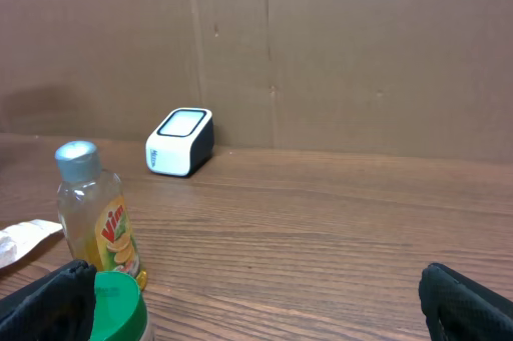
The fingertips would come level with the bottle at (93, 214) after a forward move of 15.7 cm.
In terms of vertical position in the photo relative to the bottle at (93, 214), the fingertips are further down.
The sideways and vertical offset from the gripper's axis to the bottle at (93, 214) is 14.6 cm left and 8.5 cm down.
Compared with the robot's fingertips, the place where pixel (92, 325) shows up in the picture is lower.
